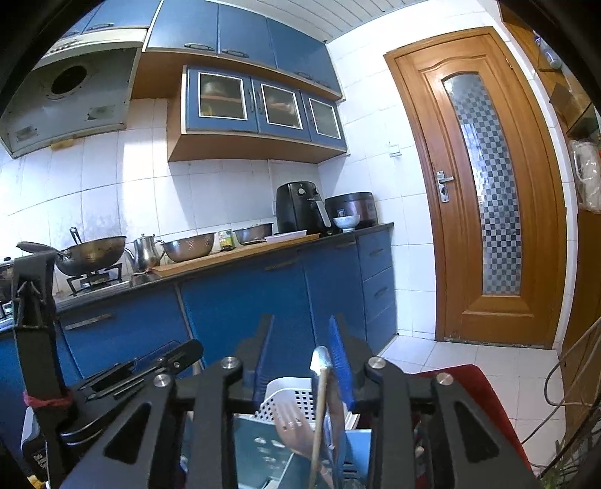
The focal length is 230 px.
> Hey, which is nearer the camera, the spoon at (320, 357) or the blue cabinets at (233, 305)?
I'd say the spoon.
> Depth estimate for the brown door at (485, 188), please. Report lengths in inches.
About 35.7 inches.
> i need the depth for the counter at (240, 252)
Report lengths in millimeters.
I'd estimate 691 millimeters.
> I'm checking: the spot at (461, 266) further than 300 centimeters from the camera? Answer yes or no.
no
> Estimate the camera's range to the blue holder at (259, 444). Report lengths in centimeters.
It's about 16.5 centimeters away.
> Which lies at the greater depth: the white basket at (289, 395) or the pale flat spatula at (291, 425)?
It would be the white basket.
